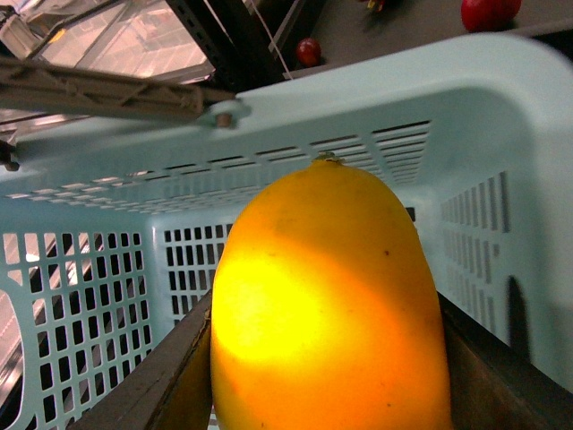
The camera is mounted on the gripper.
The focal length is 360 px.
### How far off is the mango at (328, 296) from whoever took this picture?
Along the camera's viewing axis, the mango at (328, 296) is 6.9 centimeters out.

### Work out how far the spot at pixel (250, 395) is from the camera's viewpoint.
From where the picture was taken, the spot at pixel (250, 395) is about 7.1 centimeters away.

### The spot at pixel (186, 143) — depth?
From the lens, the spot at pixel (186, 143) is about 16.3 centimeters away.

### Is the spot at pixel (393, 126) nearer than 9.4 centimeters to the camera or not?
no

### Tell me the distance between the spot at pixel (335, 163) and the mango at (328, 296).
Measured point to point, the spot at pixel (335, 163) and the mango at (328, 296) are 3.9 centimeters apart.

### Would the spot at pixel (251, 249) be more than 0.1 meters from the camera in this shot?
no

